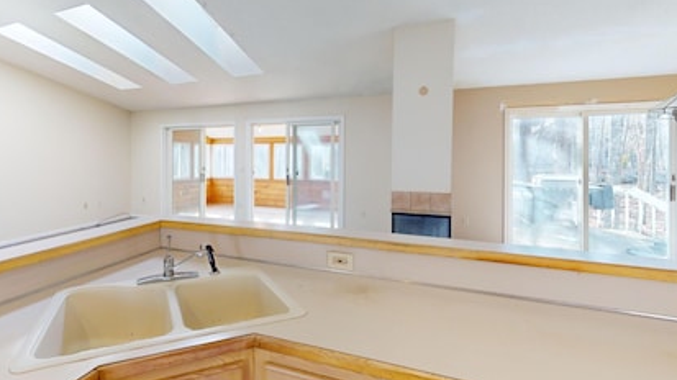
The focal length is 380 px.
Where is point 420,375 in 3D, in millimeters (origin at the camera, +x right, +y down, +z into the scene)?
(180, 442, 1018)

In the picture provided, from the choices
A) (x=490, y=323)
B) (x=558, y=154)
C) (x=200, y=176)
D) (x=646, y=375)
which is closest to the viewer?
(x=646, y=375)

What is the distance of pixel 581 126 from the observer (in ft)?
17.0

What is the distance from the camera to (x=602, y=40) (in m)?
3.66

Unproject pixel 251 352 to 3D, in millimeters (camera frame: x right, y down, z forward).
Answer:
(-272, 479, 1152)

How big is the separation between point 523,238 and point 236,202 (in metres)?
4.07

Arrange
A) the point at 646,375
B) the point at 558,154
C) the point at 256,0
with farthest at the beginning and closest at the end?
1. the point at 558,154
2. the point at 256,0
3. the point at 646,375

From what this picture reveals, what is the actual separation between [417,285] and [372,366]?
2.13 feet

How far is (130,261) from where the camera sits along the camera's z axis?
178 cm

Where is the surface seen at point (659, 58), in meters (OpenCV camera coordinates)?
(3.04, -1.32, 4.22)

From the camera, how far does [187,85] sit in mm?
4952

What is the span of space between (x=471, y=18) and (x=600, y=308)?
2.39m

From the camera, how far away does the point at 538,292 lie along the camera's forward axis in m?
1.56

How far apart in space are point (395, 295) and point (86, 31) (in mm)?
3898

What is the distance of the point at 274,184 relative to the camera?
25.0 ft

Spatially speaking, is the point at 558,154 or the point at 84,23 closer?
the point at 84,23

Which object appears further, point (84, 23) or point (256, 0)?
point (84, 23)

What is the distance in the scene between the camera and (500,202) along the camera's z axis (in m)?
5.39

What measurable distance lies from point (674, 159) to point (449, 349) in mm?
5163

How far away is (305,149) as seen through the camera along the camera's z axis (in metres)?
5.97

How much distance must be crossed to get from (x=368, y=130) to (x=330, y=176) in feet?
3.02

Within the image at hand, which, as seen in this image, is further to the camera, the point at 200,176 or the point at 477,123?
the point at 200,176

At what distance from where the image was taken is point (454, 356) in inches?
43.7
